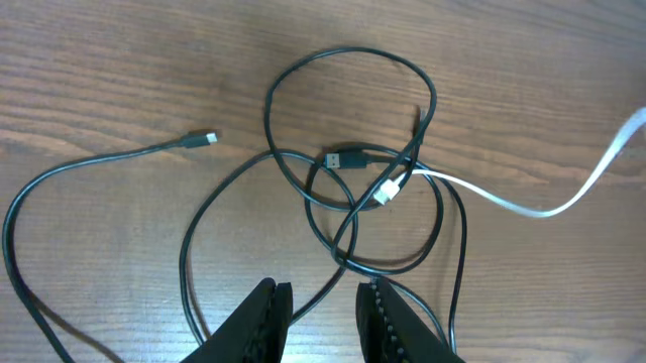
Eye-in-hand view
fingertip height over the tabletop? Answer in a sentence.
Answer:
The fingertips are 194 mm off the tabletop.
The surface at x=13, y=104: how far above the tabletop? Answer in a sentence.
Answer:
Relative to the tabletop, the height of the surface at x=13, y=104 is 0 mm.
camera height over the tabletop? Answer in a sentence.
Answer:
The lens's height over the tabletop is 291 mm.
